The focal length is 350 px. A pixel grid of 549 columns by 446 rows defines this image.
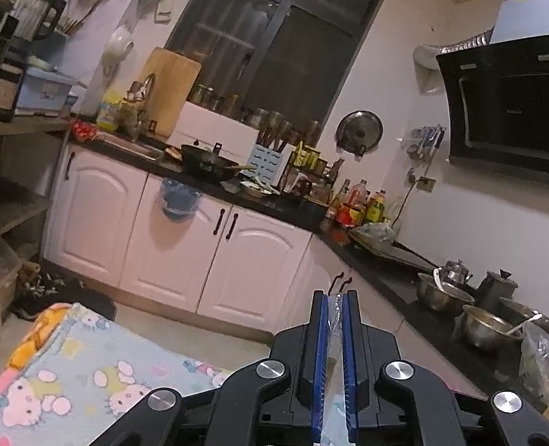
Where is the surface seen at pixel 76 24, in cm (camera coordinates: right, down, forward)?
(-105.2, -97.5, 134.2)

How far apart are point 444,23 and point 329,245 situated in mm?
1967

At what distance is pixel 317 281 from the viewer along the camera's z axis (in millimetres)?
1477

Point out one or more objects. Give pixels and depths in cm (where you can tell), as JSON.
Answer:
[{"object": "wrapped chopstick", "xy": [332, 320]}, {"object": "black range hood", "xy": [525, 103], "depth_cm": 102.8}, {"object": "pale blue cartoon-cat cloth", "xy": [69, 396], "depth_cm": 37.8}]

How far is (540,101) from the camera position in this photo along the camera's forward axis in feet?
3.110

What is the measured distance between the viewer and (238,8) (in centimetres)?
197.3

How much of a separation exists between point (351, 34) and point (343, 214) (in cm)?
125.5

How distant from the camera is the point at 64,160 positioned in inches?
52.24

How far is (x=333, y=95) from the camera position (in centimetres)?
213.4

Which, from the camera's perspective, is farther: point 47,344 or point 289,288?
point 289,288

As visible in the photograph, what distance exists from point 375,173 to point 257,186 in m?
0.822

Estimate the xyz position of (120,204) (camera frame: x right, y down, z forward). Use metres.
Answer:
(-0.692, -0.079, 1.449)

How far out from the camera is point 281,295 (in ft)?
5.648

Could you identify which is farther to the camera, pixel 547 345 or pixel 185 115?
pixel 185 115

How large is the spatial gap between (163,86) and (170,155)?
0.455 meters

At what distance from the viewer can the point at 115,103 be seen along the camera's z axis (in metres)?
1.717

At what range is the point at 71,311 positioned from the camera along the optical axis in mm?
530

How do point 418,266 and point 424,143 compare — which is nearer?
point 418,266
